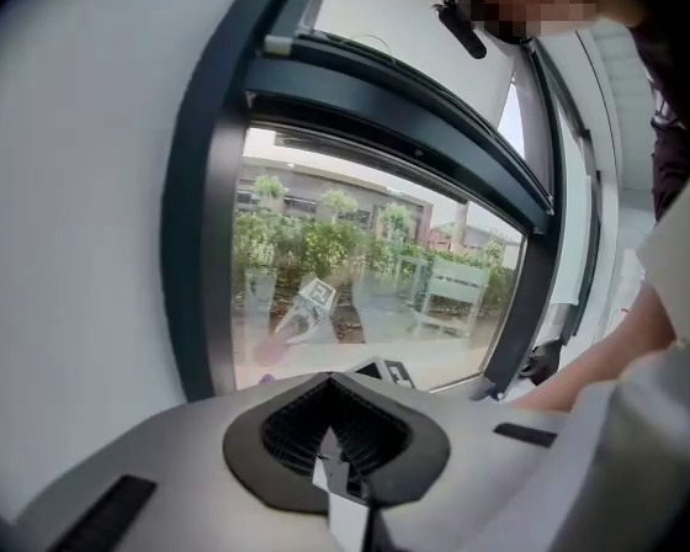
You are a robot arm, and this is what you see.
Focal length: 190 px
Which sits closer to the camera, point column 433, row 136 or point column 336, row 159, in this frame?
=> point column 433, row 136
distance from camera to point column 460, row 192?
=> 38.5 cm
Point column 451, row 203 — depth?
=> 41.8 cm
Tell me whether point column 356, row 146 is closer to the camera than point column 388, row 122.
=> no
Give the depth of point column 339, row 207 relative to the camera.
=> 34.2 cm
